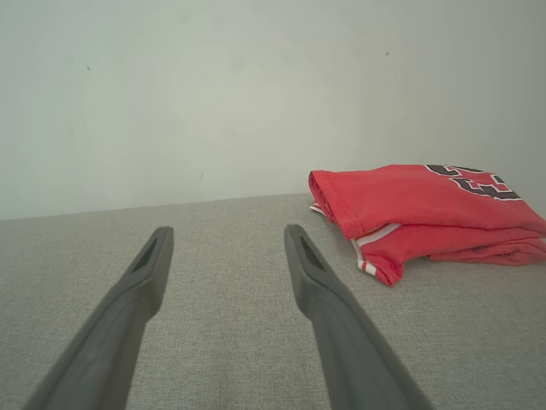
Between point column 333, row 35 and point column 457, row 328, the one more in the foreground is point column 457, row 328.
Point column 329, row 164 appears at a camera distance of 641 millimeters.
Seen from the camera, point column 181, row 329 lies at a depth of 220 millimeters.
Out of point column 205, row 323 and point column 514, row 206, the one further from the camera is point column 514, row 206.
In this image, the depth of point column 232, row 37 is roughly 531 millimeters.
